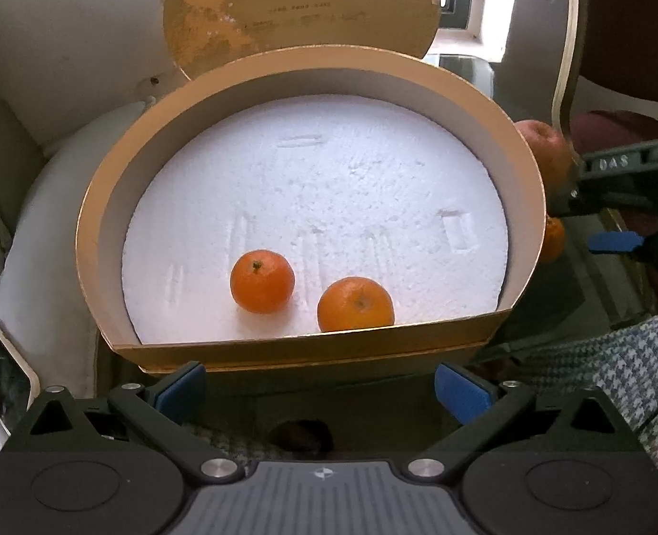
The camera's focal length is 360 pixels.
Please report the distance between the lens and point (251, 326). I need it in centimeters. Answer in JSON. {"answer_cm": 25}
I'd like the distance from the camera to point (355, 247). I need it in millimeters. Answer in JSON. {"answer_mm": 280}
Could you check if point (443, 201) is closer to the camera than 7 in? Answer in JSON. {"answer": false}
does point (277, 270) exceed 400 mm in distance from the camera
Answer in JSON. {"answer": false}
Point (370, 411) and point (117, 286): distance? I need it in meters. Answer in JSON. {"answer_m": 0.46}
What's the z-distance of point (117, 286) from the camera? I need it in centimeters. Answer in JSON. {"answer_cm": 27}
